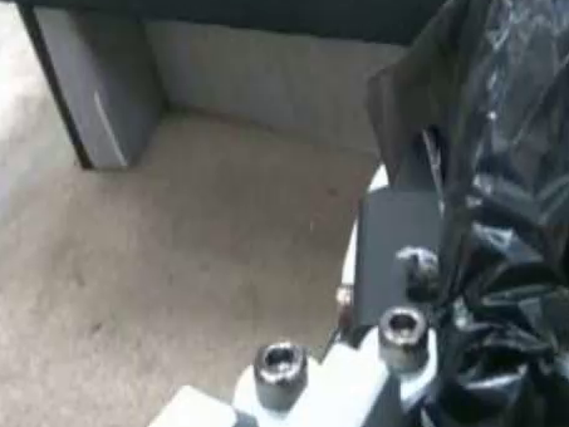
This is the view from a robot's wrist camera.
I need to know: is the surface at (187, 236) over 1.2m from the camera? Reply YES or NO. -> NO
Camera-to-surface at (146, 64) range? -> The distance from the camera to the surface at (146, 64) is 0.783m.
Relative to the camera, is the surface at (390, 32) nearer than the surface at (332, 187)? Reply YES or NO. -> YES
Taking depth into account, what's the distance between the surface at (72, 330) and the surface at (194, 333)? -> The actual distance between the surface at (72, 330) and the surface at (194, 333) is close to 0.125m.
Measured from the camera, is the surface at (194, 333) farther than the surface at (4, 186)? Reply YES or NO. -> NO
